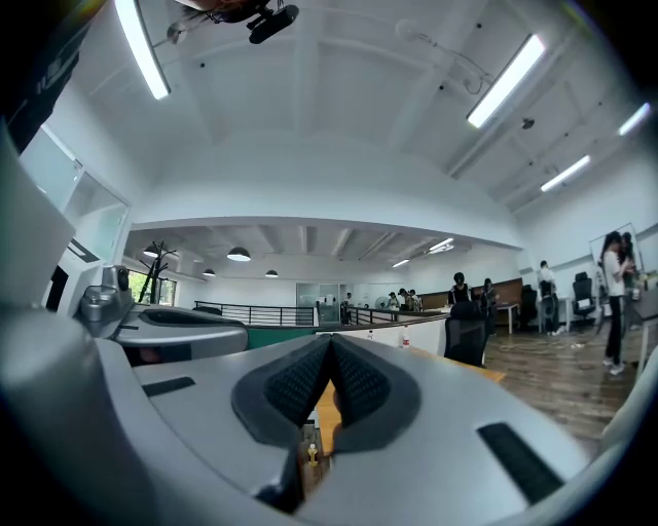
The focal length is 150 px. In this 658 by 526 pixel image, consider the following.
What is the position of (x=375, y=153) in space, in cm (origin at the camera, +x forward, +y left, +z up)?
(207.9, -68.5, 167.0)

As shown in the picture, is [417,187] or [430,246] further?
[430,246]

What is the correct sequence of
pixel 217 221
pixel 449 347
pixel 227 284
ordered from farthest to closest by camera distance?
1. pixel 227 284
2. pixel 217 221
3. pixel 449 347

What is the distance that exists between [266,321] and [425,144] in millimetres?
7229

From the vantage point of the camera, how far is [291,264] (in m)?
6.281

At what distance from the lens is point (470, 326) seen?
44.40 inches

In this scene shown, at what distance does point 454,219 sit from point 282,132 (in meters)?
3.015

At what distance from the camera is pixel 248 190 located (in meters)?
1.635

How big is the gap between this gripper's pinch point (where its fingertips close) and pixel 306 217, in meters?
1.638

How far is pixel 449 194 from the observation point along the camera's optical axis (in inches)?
84.68

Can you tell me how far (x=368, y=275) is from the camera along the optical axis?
6608 millimetres

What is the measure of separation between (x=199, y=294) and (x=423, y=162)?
8.418 metres

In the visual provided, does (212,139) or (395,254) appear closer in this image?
(212,139)

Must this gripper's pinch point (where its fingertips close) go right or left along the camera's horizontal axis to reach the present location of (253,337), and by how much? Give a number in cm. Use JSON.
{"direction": "left", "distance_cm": 65.3}

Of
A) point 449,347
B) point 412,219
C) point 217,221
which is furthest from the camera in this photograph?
point 412,219

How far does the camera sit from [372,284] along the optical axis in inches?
258.75

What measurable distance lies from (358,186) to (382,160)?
2.466 ft

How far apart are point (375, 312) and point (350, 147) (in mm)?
3823

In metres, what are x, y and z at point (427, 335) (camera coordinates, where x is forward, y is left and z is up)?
(1.431, -1.032, -0.803)

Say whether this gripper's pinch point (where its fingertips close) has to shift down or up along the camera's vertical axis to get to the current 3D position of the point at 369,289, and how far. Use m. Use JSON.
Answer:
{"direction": "down", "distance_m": 1.143}

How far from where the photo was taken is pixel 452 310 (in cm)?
135.3

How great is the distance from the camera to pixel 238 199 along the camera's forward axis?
1584 mm

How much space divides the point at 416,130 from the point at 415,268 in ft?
16.455

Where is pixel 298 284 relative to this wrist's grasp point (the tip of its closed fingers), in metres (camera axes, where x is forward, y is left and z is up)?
(6.229, 1.357, -0.900)

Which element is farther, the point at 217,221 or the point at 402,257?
the point at 402,257

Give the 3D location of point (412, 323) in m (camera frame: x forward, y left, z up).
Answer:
(1.447, -0.844, -0.645)

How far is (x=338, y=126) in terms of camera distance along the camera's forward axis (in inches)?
75.16
